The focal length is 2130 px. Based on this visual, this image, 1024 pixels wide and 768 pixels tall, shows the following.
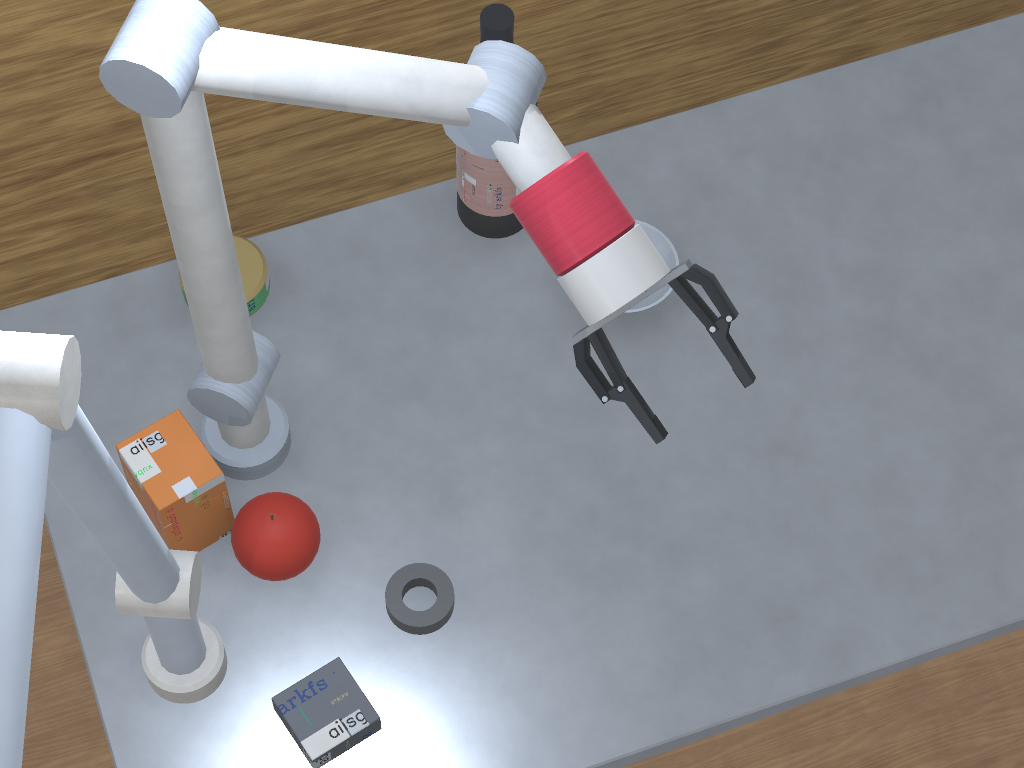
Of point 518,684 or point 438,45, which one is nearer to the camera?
point 518,684

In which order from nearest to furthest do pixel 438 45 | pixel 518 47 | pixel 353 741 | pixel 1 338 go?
pixel 1 338, pixel 518 47, pixel 353 741, pixel 438 45

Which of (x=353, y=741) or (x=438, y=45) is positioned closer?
(x=353, y=741)

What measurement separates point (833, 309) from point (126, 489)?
85.2 cm

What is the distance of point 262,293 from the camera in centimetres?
204.7

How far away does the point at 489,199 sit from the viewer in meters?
2.046

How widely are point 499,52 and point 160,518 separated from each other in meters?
0.530

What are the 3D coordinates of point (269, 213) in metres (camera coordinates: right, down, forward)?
(-0.281, -0.198, 2.470)

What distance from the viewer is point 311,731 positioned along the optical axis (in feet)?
6.004

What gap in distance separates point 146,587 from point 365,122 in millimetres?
870

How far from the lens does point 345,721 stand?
1.835 meters

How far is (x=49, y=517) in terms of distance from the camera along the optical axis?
1.956 metres

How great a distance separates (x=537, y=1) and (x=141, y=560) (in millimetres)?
956

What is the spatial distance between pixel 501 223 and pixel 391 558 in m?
0.361

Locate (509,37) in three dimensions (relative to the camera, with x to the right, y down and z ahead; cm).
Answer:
(-0.2, -30.4, 186.9)

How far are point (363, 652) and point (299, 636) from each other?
0.195 ft

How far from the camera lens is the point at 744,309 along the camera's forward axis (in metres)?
2.071

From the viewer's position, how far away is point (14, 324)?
80.81 inches

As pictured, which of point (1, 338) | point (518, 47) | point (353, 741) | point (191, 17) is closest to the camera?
point (1, 338)

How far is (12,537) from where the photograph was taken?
120.7 centimetres

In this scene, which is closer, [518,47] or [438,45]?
[518,47]

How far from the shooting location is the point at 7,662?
1.203 metres

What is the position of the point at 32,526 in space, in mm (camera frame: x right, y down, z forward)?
(-274, 81, 1216)
